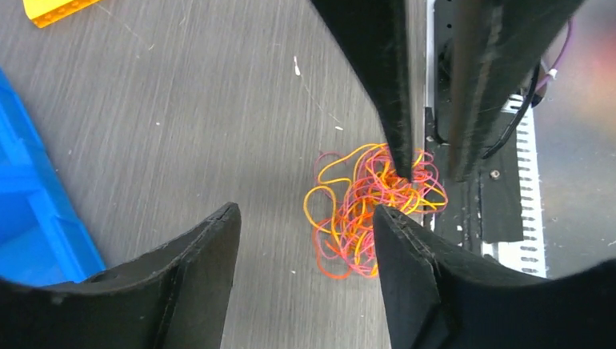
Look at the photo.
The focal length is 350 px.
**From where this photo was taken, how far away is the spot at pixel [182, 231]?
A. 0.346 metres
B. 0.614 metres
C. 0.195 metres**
A. 0.346 metres

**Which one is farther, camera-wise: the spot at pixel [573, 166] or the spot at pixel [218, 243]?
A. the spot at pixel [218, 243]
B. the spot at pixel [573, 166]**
B. the spot at pixel [573, 166]

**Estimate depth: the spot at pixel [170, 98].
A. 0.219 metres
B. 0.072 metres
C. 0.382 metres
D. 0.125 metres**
C. 0.382 metres

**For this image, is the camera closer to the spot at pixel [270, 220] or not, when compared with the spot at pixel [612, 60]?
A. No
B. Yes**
B. Yes

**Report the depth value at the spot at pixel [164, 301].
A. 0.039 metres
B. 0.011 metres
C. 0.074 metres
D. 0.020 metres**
C. 0.074 metres

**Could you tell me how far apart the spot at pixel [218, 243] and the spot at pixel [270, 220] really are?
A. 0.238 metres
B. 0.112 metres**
A. 0.238 metres

